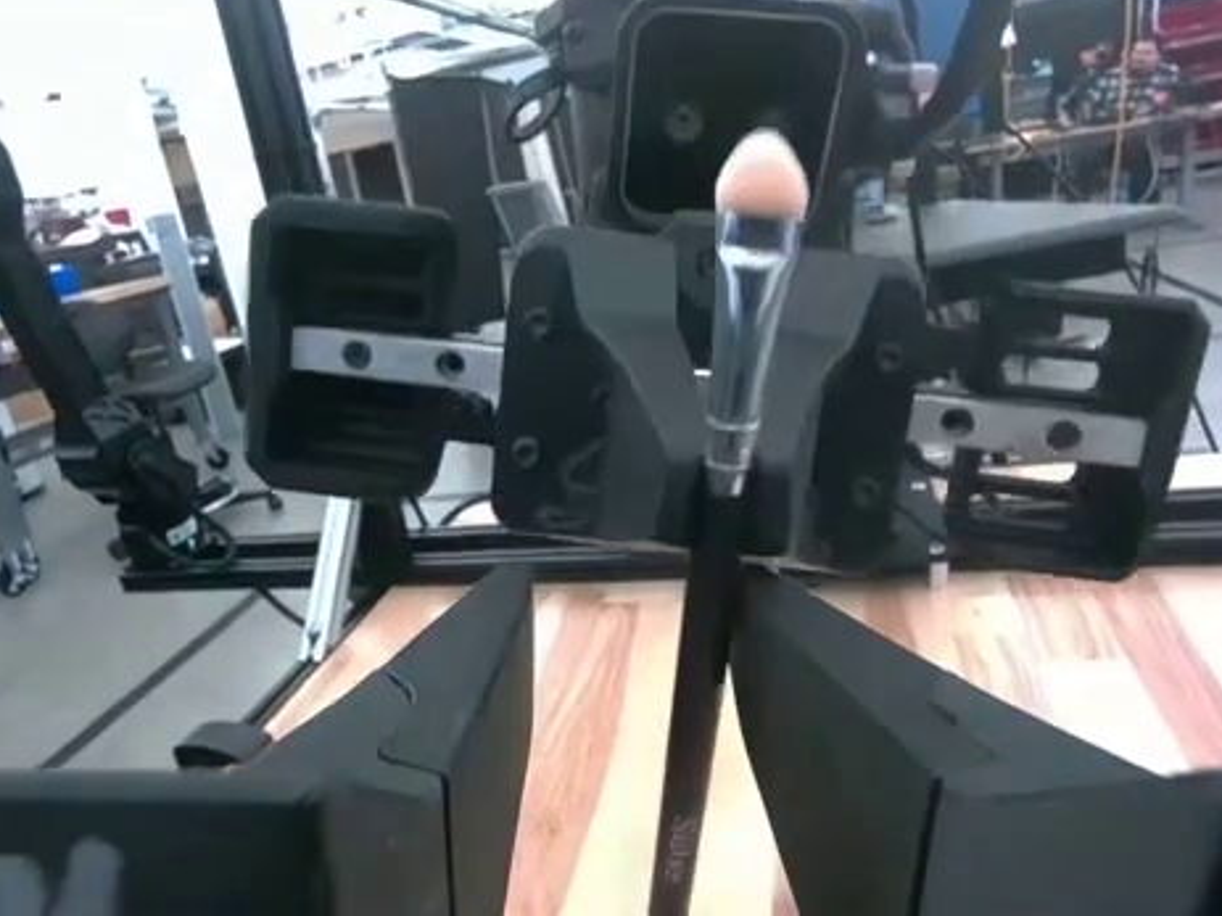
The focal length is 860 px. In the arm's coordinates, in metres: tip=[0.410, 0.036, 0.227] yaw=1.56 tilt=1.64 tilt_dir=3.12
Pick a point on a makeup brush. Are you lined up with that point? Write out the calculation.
Makeup brush: at (761, 180)
Where the gripper would land, going straight down: below the image
Offset right in the image ≈ 0.016 m
Offset up in the image ≈ -0.012 m (measured in the arm's xy plane; from this camera angle, the point appears above the landing spot)
Image right, in the arm's axes = (cos(yaw), sin(yaw)) = (cos(1.56), sin(1.56)) = (0.011, 1.000)
Image up, in the arm's axes = (-sin(yaw), cos(yaw)) = (-1.000, 0.011)
Move = offset right * image right + offset up * image up = 0.016 * (0.011, 1.000) + (-0.012) * (-1.000, 0.011) = (0.012, 0.016) m
Goal = tip + move = (0.410, 0.036) + (0.012, 0.016) = (0.422, 0.052) m
Length of the move = sqrt(0.012^2 + 0.016^2) = 0.02000 m
Lined up (within 0.02 m)? 0.02000 >= 0.02, so no
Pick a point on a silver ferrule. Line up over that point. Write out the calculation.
Silver ferrule: at (753, 241)
Where the gripper would land, going straight down: below the image
Offset right in the image ≈ 0.015 m
Offset up in the image ≈ -0.013 m (measured in the arm's xy plane; from this camera angle, the point appears above the landing spot)
Image right, in the arm's axes = (cos(yaw), sin(yaw)) = (cos(1.56), sin(1.56)) = (0.011, 1.000)
Image up, in the arm's axes = (-sin(yaw), cos(yaw)) = (-1.000, 0.011)
Move = offset right * image right + offset up * image up = 0.015 * (0.011, 1.000) + (-0.013) * (-1.000, 0.011) = (0.013, 0.015) m
Goal = tip + move = (0.410, 0.036) + (0.013, 0.015) = (0.423, 0.051) m
Length of the move = sqrt(0.013^2 + 0.015^2) = 0.01985 m
Lined up before the move (within 0.02 m)? 0.01985 < 0.02, so yes
